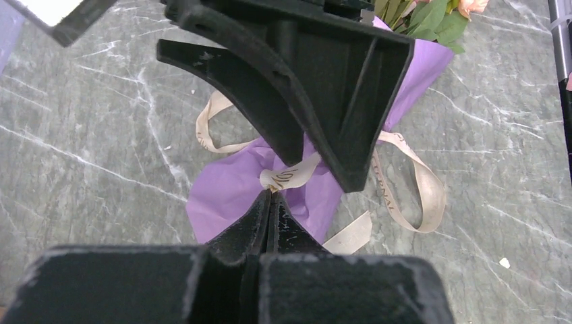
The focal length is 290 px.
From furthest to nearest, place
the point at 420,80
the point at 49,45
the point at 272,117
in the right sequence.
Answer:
the point at 49,45
the point at 420,80
the point at 272,117

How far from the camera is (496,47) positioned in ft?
1.163

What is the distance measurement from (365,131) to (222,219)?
18.4cm

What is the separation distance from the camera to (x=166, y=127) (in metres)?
0.354

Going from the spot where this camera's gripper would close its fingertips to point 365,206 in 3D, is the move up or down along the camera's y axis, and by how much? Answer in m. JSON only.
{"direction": "down", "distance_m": 0.028}

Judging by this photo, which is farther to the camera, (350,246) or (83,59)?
(83,59)

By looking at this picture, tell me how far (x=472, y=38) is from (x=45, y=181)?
0.552 meters

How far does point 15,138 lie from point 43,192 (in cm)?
8.7

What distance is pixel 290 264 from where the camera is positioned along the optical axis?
1.30 inches

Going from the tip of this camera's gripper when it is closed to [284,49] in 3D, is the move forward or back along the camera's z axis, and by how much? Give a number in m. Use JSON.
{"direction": "back", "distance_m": 0.039}

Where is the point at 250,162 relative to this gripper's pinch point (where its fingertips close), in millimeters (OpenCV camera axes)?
(-27, -19, 128)

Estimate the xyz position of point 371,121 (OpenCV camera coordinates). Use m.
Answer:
(0.044, -0.021, 0.149)

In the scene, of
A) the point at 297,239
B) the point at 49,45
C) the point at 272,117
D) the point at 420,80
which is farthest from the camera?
the point at 49,45

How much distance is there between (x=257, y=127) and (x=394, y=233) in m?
0.197

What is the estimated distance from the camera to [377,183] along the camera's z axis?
320 mm

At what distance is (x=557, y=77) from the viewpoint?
0.340 metres

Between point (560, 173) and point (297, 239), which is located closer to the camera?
point (297, 239)

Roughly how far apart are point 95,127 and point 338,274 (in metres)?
0.413

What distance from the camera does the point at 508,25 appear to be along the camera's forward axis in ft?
1.187

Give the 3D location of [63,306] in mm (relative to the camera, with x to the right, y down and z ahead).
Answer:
(-23, 15, 30)

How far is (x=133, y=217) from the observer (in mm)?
328

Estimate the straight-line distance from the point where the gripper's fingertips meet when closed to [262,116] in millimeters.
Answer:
71

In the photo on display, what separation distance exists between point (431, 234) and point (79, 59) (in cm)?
48.9

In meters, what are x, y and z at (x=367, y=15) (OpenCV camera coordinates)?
(0.040, -0.073, 0.142)

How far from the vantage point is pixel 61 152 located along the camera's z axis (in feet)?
1.163

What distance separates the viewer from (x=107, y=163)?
347 millimetres

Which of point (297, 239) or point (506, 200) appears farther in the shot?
point (506, 200)
